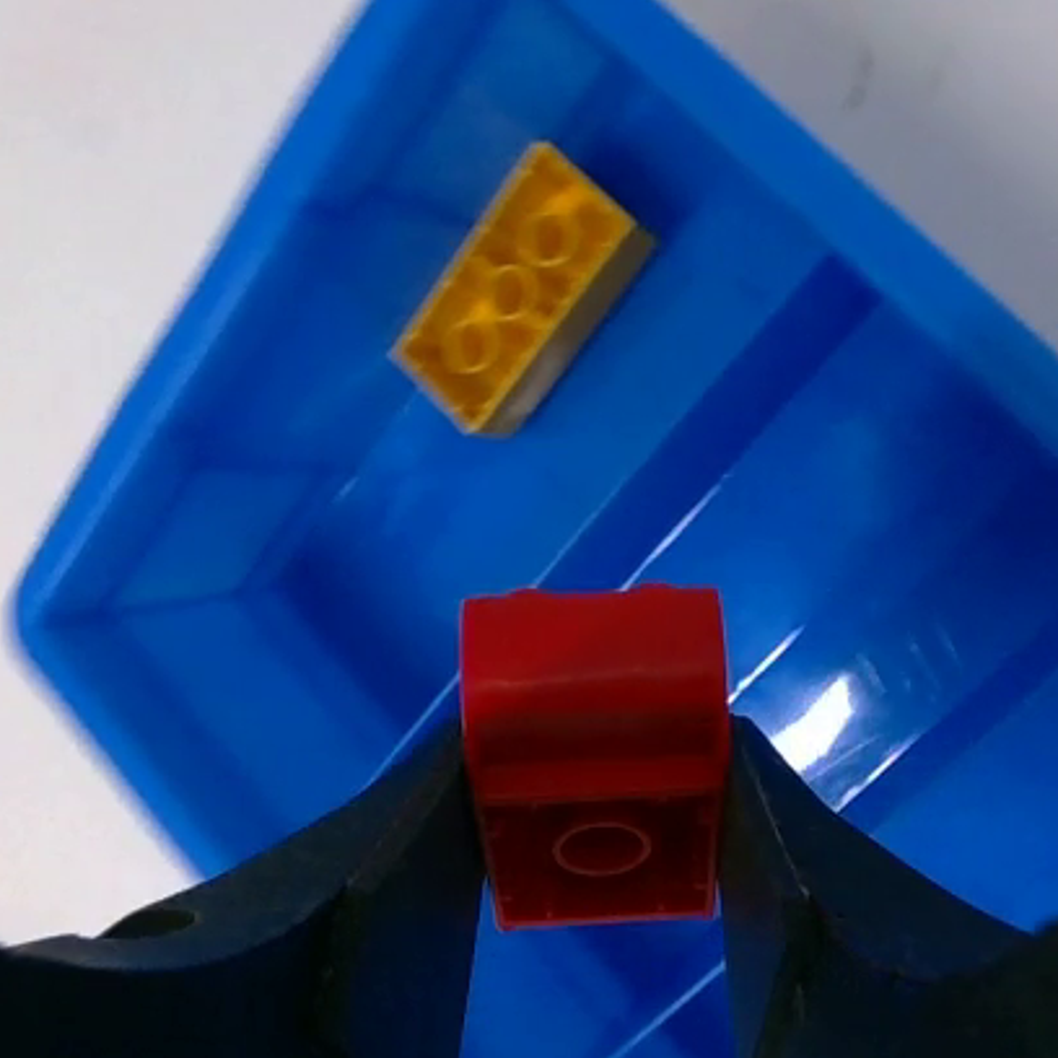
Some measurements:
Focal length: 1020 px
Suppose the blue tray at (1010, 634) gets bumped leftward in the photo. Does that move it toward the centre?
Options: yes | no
yes
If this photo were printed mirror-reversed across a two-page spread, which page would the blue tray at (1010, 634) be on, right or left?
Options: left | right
left
